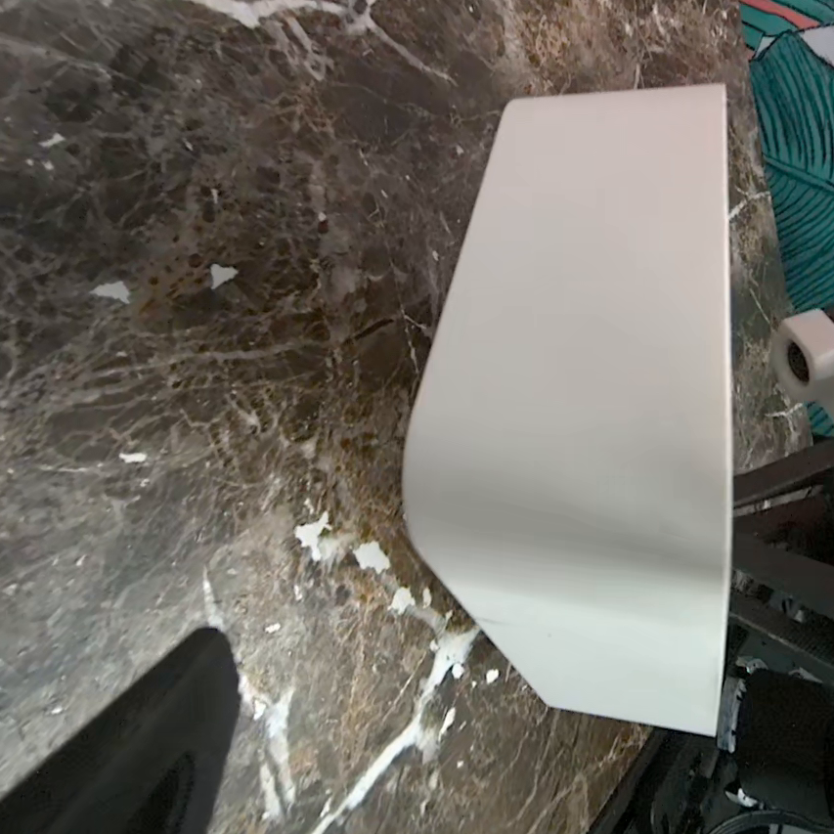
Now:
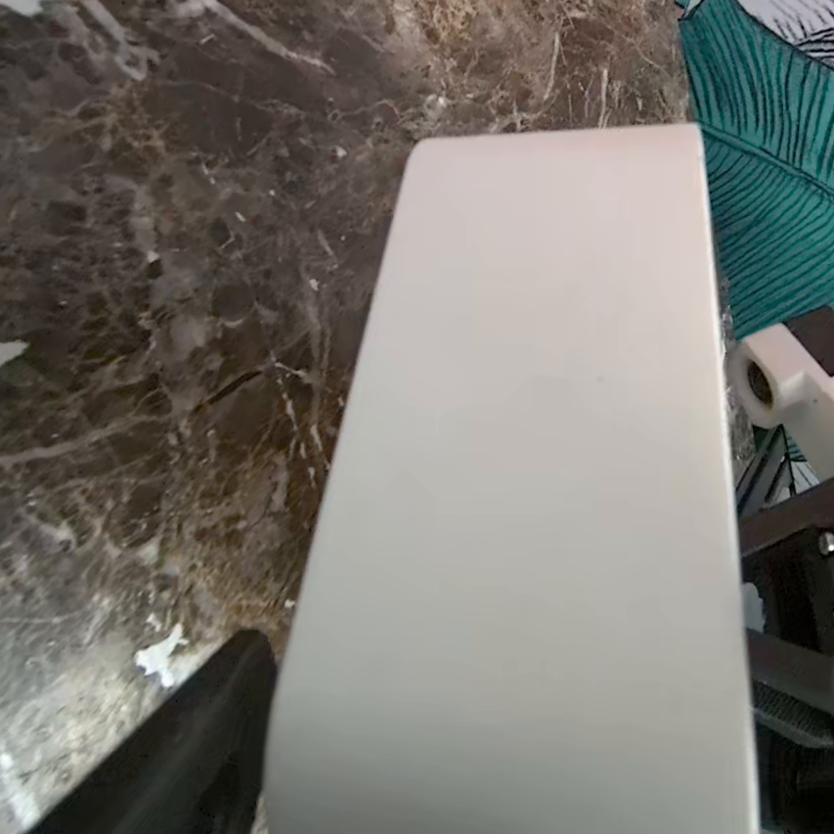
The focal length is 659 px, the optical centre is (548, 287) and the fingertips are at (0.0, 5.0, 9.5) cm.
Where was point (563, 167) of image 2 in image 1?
[614, 120]
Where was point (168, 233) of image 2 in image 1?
[333, 200]
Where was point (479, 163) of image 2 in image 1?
[552, 117]
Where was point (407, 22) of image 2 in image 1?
[514, 48]
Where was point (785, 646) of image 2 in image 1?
[807, 561]
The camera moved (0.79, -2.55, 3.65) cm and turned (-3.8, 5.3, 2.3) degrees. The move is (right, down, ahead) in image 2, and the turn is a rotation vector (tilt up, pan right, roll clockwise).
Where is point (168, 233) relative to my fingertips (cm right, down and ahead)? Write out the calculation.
In image 1: (333, 200)
Lens distortion: small
Without the rotation = (333, 200) rotated by (3.8, -5.3, -2.3) degrees = (256, 161)
Shift in x = 256 - 168 = 88 px
Pixels from centre = 256 - 548 = -292 px
Depth = (focal length * move right - pixels from centre * move ahead) / shift = (659 * 0.79 - (-292) * 3.65) / 88 = (520.61 - (-1065.8)) / 88 = 1586.41 / 88 = 18.0 cm
Right of the camera = (x - centre x) * depth / focal length = (168 - 548) * 18.0 / 659 = -10.4 cm
Down from the camera = (y - centre y) * depth / focal length = (233 - 287) * 18.0 / 659 = -1.5 cm
Offset = (right, down, depth) - fingertips = (-10.4, -1.5, 18.0) - (0.0, 5.0, 9.5) = (-10.4, -6.5, 8.5) cm
Between the fingers? no
